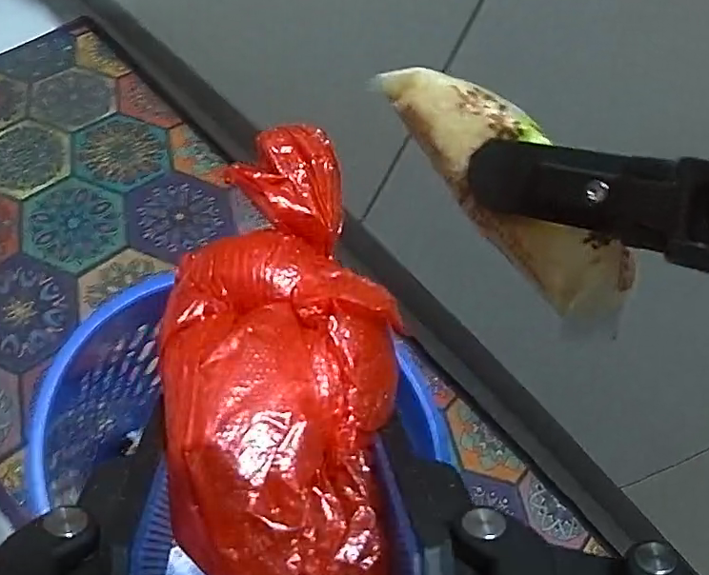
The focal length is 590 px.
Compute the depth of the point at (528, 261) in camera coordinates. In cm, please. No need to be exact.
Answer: around 14cm
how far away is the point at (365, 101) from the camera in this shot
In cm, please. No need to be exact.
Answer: around 53cm
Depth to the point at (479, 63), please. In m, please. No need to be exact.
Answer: around 0.43m
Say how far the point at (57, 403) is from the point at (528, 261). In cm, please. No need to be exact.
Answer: around 27cm
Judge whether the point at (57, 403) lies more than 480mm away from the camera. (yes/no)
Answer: no
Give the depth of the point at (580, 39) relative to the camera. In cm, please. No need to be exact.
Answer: around 37cm
